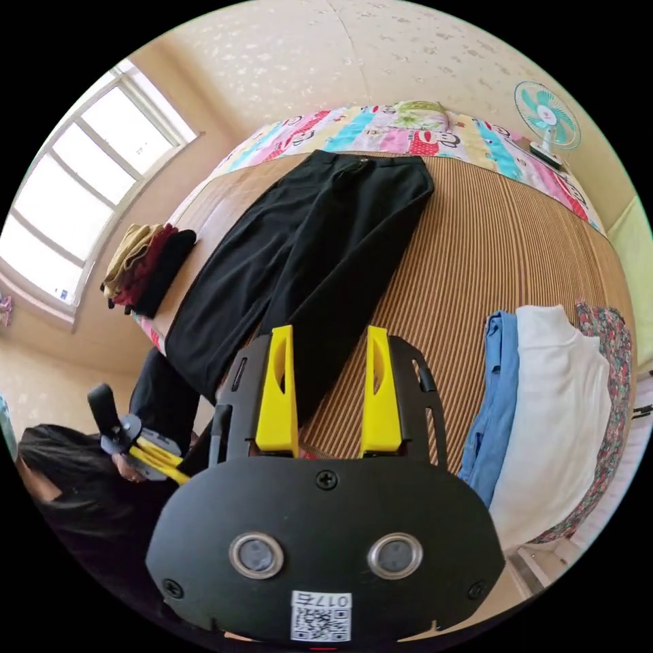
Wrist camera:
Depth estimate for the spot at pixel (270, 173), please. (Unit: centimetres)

58.1

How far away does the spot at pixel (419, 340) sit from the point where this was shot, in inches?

11.8

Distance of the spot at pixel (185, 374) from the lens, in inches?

16.7

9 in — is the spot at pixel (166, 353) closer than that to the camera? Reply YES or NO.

NO

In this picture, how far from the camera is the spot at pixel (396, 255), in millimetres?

347

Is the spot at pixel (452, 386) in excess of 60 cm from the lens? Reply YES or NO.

NO

